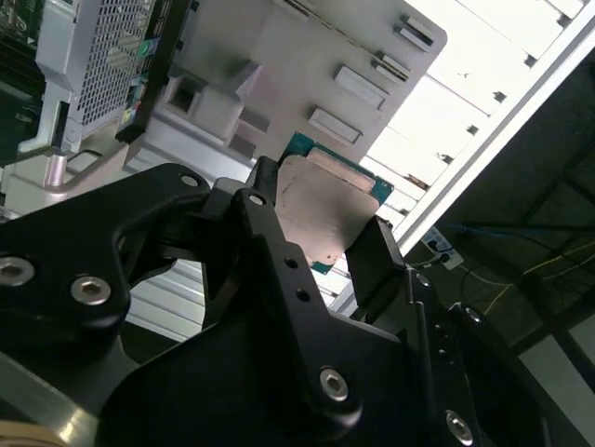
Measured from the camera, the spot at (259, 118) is 385 mm away.
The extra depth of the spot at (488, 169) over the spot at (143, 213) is 1166 mm.
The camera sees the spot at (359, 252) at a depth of 153 mm.
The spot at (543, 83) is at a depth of 364 mm.
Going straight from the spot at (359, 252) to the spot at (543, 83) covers 341 mm.
